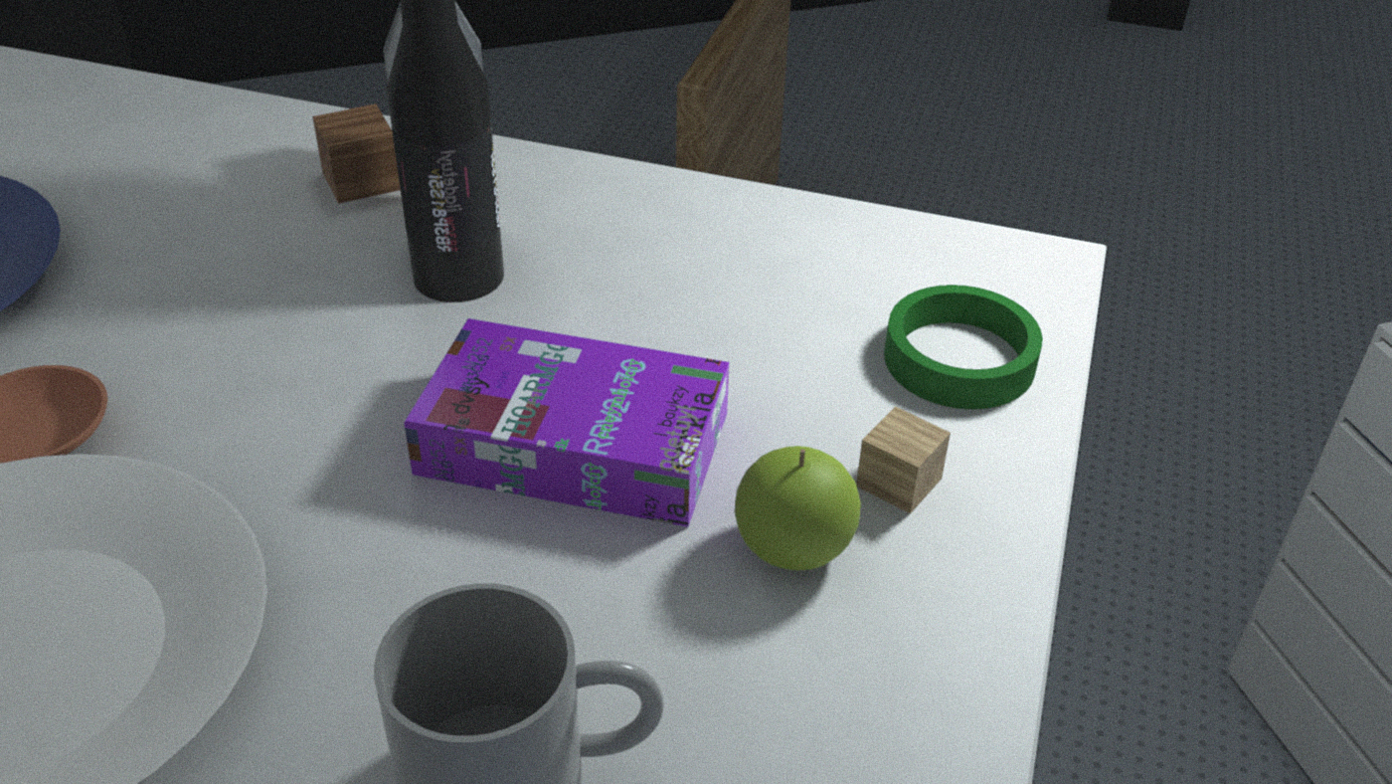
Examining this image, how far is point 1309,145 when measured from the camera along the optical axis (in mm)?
2889

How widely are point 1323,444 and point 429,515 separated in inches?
72.29

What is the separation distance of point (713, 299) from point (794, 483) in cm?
24.0

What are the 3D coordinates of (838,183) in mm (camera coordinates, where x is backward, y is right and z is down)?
(-2732, 289, -421)

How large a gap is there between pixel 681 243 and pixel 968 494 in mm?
291

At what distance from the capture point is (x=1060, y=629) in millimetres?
1859

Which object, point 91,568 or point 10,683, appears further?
point 91,568

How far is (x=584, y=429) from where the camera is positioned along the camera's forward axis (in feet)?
2.372

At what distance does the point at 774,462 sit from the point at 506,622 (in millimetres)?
166

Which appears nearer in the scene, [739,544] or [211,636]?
[211,636]

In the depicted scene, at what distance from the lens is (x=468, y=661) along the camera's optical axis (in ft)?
1.989

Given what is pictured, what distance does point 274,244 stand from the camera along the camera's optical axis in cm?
92.1

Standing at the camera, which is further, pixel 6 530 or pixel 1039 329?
pixel 1039 329

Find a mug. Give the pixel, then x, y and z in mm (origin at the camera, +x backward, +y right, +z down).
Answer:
(492, 686), at (-621, -93, 135)

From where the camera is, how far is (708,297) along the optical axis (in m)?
0.884

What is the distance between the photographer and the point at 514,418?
0.729 meters

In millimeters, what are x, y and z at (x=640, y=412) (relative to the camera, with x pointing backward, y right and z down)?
(-734, -30, 11)

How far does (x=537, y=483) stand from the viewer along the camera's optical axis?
73.1 cm
